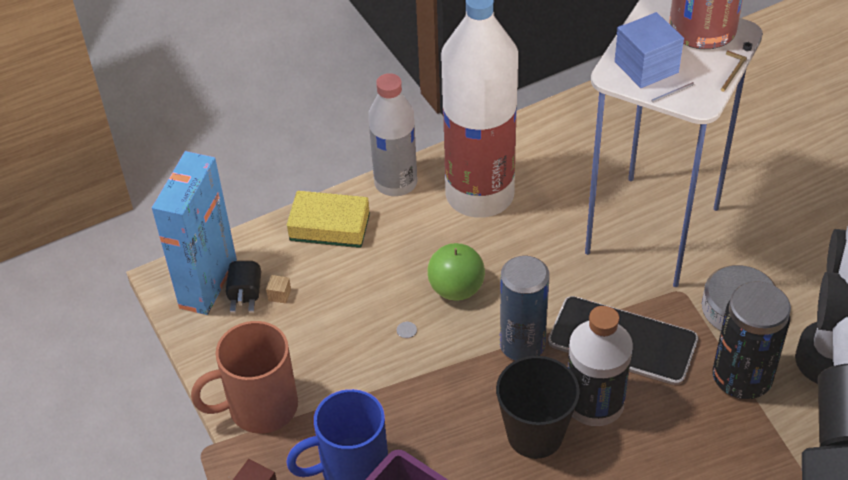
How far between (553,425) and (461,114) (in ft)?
1.28

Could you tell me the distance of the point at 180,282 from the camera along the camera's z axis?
157.9 cm

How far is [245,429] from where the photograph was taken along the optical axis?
1.50 meters

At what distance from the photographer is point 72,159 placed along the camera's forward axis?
248.0 cm

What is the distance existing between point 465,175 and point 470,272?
5.44 inches

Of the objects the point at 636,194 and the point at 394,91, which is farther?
the point at 636,194

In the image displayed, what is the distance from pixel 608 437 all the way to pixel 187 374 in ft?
1.59

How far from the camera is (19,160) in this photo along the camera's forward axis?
95.31 inches

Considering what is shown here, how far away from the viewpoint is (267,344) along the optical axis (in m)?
1.50

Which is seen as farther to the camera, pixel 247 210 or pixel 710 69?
pixel 247 210

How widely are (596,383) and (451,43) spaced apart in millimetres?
417

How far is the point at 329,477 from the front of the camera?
144.0 cm

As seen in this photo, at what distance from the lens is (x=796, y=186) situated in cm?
172.0

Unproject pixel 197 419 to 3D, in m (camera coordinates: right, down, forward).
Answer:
(-0.388, 0.308, 2.321)

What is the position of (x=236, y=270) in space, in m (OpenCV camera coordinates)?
(-0.224, 0.036, 1.616)

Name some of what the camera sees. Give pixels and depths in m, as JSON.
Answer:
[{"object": "cube", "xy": [278, 289], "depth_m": 1.608}, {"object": "jar", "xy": [751, 340], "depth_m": 1.426}]

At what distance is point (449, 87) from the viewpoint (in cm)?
156.0

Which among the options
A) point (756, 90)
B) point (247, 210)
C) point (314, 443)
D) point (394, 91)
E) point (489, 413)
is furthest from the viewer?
point (247, 210)
